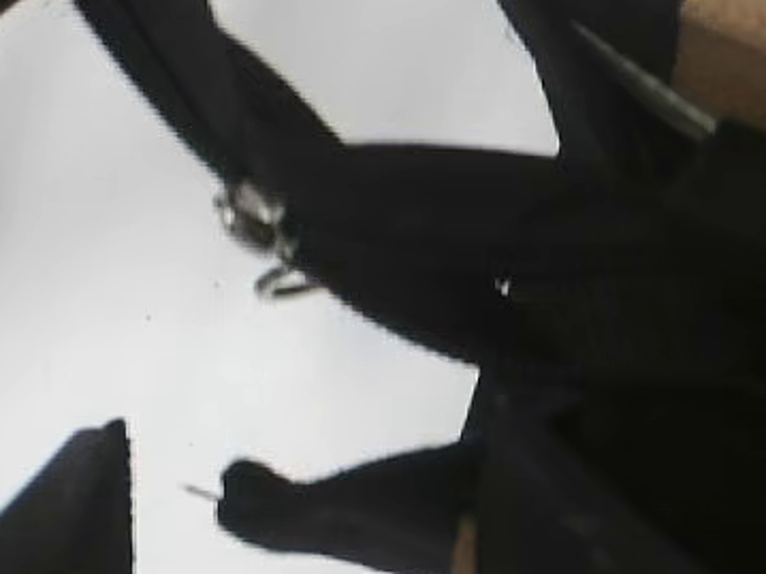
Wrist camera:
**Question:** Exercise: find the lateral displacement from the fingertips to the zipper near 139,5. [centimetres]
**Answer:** 1.8 to the left

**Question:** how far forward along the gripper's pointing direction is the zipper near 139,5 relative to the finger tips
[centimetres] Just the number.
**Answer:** 2.0

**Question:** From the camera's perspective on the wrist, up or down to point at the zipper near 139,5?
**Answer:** up

